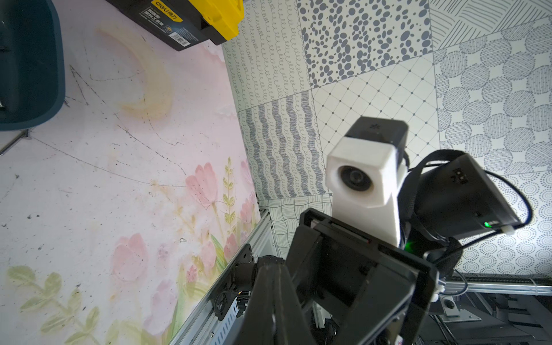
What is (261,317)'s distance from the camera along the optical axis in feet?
0.21

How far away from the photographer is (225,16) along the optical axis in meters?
0.36

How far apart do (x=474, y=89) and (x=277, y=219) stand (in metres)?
0.72

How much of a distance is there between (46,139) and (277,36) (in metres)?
0.64

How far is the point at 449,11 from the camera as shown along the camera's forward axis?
1.650 ft

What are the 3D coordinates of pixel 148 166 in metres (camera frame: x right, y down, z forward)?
(-0.222, -0.002, 0.348)

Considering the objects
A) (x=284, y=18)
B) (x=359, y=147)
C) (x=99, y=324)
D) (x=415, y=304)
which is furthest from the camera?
(x=284, y=18)

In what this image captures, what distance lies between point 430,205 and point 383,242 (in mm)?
66

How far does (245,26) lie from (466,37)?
2.104 ft

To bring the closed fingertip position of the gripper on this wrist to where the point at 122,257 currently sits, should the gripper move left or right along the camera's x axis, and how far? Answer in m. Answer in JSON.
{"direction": "left", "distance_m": 0.225}

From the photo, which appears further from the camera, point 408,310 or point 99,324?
point 99,324

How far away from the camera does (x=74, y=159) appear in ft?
0.83

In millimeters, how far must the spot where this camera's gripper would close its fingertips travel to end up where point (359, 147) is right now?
81

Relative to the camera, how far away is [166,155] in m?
0.39

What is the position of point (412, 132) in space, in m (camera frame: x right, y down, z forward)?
(0.427, -0.102, 0.589)

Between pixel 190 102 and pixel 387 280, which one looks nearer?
pixel 387 280

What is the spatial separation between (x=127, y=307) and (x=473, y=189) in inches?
17.09

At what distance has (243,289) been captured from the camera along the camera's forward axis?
0.50 metres

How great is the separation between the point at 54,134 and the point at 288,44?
2.059 ft

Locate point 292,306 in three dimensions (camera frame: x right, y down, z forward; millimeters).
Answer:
(7, 46, 69)

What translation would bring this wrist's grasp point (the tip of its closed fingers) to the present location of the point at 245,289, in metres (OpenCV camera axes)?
(-0.067, 0.240, 0.398)

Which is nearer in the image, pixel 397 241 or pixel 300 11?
pixel 397 241

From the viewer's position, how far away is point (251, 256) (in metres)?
0.62

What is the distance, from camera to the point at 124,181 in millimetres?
308

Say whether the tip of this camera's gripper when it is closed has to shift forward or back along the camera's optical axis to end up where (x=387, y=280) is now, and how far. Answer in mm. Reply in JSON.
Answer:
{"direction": "forward", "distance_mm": 21}

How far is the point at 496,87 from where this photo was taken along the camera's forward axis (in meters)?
0.51

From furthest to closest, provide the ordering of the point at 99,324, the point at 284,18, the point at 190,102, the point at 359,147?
1. the point at 284,18
2. the point at 190,102
3. the point at 99,324
4. the point at 359,147
